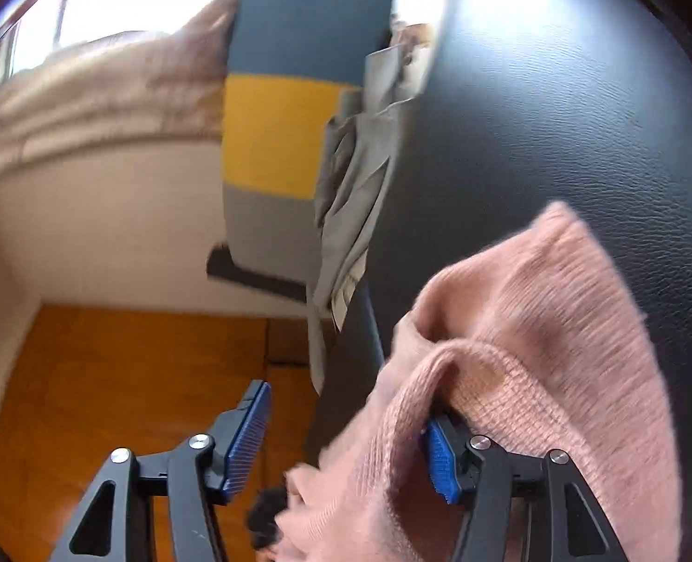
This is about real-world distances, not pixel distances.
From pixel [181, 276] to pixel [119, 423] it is 3 feet.
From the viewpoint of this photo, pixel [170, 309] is 5 feet away.
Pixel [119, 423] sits 3 feet from the camera.
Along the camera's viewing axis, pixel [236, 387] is 4 feet out.
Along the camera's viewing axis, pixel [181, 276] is 5 feet out.
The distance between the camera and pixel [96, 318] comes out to 4 feet.
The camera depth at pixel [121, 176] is 3 feet.
